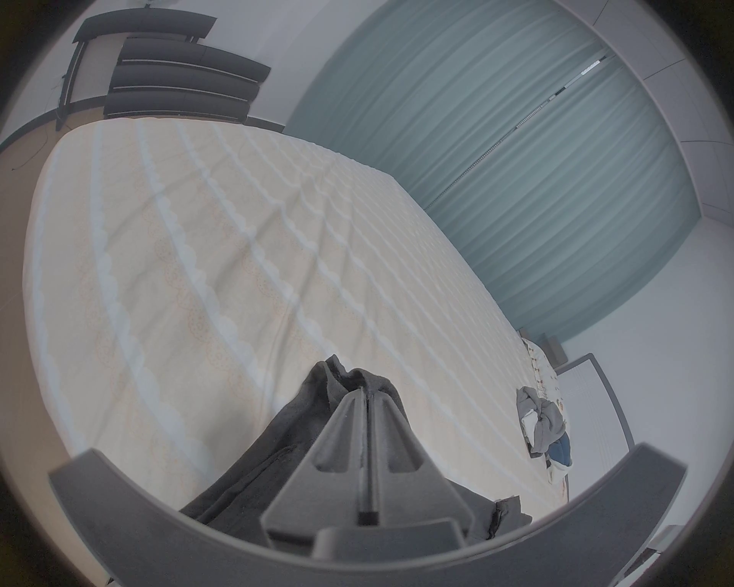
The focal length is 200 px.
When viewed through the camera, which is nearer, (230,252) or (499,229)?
(230,252)

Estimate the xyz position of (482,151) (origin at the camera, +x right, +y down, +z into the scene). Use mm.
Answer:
(863, -1057, 1148)

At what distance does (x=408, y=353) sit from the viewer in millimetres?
286

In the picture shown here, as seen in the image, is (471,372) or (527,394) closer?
(471,372)

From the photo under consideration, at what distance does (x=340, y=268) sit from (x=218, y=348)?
0.19 metres

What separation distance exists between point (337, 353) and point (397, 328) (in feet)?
0.40

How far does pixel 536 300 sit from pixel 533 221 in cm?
66.0

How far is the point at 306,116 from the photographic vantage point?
1643 mm

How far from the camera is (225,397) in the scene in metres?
0.12

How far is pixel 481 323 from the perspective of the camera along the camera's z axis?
0.64 metres

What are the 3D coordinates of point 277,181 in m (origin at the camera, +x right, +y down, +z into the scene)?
(-0.161, -0.204, 0.313)

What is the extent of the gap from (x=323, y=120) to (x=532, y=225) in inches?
84.19

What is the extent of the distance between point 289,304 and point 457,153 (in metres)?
1.68

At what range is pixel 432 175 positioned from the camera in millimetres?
1370

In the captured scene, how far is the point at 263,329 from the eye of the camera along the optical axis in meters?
0.17

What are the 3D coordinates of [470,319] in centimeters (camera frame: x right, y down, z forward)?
(31.9, 8.0, 56.9)

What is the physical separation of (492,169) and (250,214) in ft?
5.42

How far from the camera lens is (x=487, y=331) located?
648 mm

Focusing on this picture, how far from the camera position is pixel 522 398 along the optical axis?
1.678 feet

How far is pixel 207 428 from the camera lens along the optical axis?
0.10 meters

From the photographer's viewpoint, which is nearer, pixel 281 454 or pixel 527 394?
pixel 281 454

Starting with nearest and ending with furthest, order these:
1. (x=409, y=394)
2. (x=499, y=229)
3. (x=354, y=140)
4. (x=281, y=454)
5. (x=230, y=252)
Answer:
(x=281, y=454) < (x=230, y=252) < (x=409, y=394) < (x=499, y=229) < (x=354, y=140)

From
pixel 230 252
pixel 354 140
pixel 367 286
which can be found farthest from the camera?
pixel 354 140
